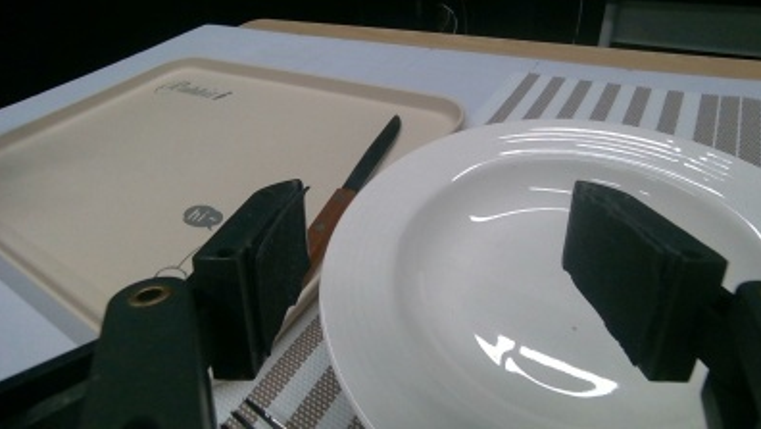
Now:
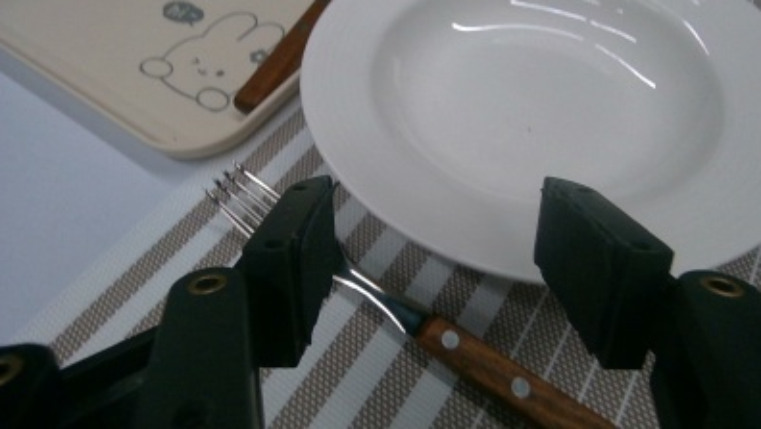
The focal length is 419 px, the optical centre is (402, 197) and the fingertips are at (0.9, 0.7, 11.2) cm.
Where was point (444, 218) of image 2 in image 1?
out of view
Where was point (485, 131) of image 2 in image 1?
[525, 335]
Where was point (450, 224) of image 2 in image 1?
out of view
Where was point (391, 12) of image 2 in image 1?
[408, 210]
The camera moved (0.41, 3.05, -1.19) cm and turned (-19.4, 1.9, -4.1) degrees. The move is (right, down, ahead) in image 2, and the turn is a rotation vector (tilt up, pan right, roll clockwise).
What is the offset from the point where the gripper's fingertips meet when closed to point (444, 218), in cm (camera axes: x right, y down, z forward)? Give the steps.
Match in image 1: out of view, so can't triangulate
Estimated depth: about 14.6 cm
Right of the camera = (x - centre x) * depth / focal length = (444 - 402) * 14.6 / 419 = 1.5 cm
Down from the camera = (y - centre y) * depth / focal length = (218 - 197) * 14.6 / 419 = 0.7 cm
Offset = (right, down, depth) - fingertips = (1.5, 0.7, 14.6) - (0.9, 0.7, 11.2) = (0.6, 0.0, 3.4) cm
If I closed now, would that point be between the fingertips? no
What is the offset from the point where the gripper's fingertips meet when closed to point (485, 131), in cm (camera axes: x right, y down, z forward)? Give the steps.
Match in image 1: (525, 335)
Lens distortion: small
With the camera's turn undone = (525, 335) rotated by (19.4, -1.9, 4.1) degrees = (499, 195)
Parallax in y = 195 - 131 = 64 px
Pixels from centre = 195 - 197 = -2 px
Depth = (focal length * move down - pixels from centre * move ahead) / parallax = (419 * 3.05 - (-2) * (-1.19)) / 64 = (1277.95 - 2.38) / 64 = 1275.57 / 64 = 19.9 cm
Right of the camera = (x - centre x) * depth / focal length = (485 - 402) * 19.9 / 419 = 3.9 cm
Down from the camera = (y - centre y) * depth / focal length = (131 - 197) * 19.9 / 419 = -3.1 cm
Offset = (right, down, depth) - fingertips = (3.9, -3.1, 19.9) - (0.9, 0.7, 11.2) = (3.0, -3.8, 8.7) cm
If I closed now, would that point be between the fingertips? no
